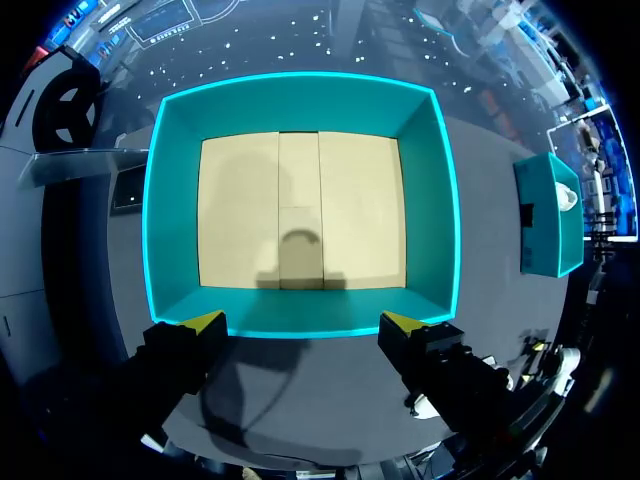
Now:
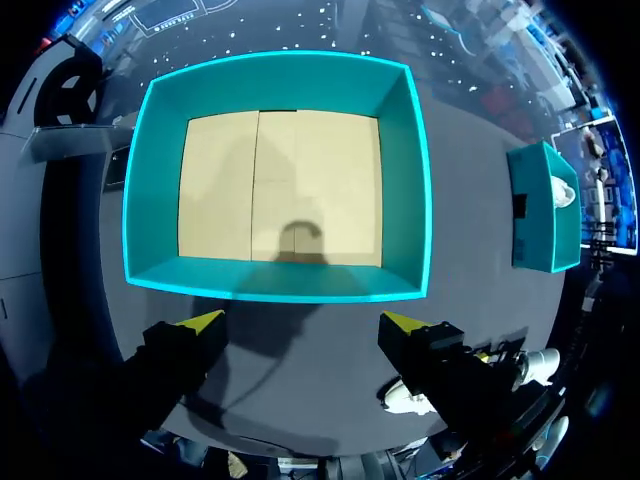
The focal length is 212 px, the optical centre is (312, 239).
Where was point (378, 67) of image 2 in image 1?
[402, 91]
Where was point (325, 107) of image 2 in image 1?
[346, 128]
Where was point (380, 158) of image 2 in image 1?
[401, 180]
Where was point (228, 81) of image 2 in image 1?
[248, 101]
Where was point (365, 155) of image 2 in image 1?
[387, 177]
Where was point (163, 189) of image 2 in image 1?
[181, 216]
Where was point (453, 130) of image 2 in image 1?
[465, 146]
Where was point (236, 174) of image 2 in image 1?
[258, 199]
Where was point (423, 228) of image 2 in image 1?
[452, 253]
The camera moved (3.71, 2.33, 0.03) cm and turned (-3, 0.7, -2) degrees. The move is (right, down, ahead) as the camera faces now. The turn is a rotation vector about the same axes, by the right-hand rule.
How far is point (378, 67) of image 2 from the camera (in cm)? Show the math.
In image 1: (402, 91)
Lens distortion: too large to triangulate
Depth ≈ 19.8 cm
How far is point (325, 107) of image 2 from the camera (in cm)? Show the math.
In image 1: (346, 128)
Lens distortion: too large to triangulate
Depth ≈ 30.6 cm
